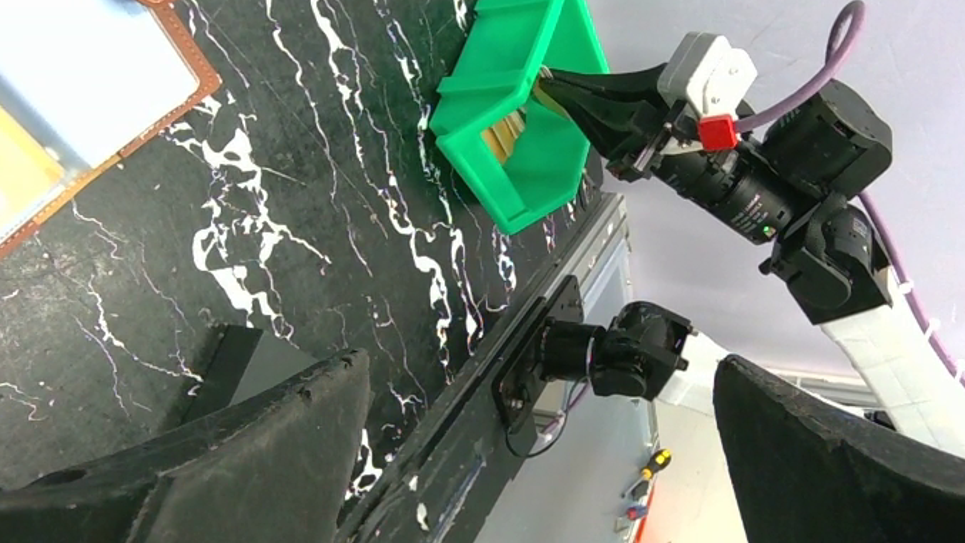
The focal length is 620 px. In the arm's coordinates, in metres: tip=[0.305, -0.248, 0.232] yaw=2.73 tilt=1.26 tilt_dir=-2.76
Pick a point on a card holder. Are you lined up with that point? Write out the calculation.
Card holder: at (2, 156)
Spot straight below the gripper: (34, 301)
Error right in the image ≈ -0.010 m
Error up in the image ≈ 0.055 m
Image right, in the arm's axes = (cos(yaw), sin(yaw)) = (cos(2.73), sin(2.73)) = (-0.916, 0.400)
Image up, in the arm's axes = (-sin(yaw), cos(yaw)) = (-0.400, -0.916)
Move = error right × image right + error up × image up = -0.010 × (-0.916, 0.400) + 0.055 × (-0.400, -0.916) = (-0.013, -0.054) m
Goal = tip + move = (0.305, -0.248) + (-0.013, -0.054) = (0.292, -0.302) m
Length of the move = √((-0.013)² + (-0.054)²) = 0.056 m
Lined up (within 0.02 m)? 0.056 ≥ 0.02, so no
